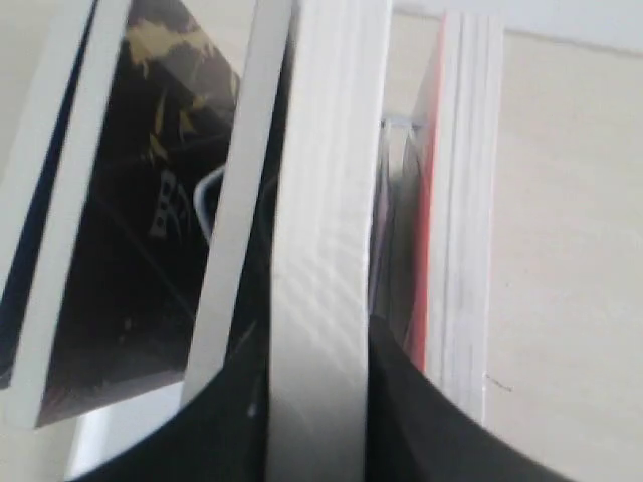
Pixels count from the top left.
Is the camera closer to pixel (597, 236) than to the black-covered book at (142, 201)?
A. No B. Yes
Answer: A. No
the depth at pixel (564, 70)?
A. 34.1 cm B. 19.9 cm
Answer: A. 34.1 cm
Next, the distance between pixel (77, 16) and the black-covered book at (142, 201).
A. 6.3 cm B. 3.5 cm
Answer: A. 6.3 cm
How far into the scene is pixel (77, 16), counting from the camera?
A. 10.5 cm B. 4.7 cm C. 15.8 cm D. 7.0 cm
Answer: C. 15.8 cm
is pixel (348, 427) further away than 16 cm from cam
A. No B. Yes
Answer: A. No
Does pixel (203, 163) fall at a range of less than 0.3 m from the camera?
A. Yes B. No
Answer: A. Yes
